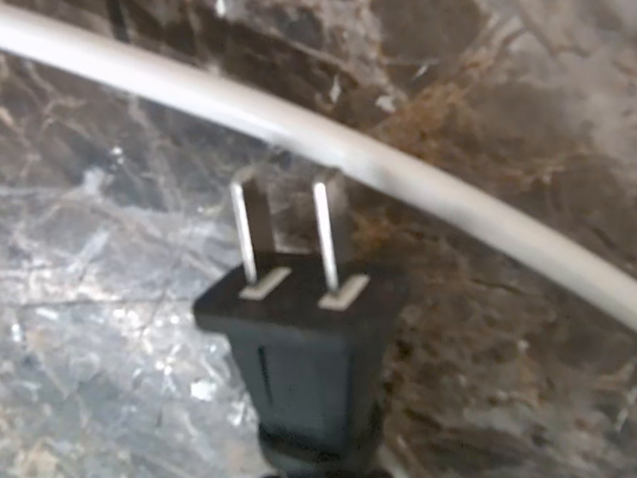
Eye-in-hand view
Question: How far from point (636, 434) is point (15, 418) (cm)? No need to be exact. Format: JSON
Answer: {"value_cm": 11}

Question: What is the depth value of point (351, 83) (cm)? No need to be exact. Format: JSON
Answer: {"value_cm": 9}

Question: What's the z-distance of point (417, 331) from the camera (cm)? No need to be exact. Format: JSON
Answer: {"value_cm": 10}

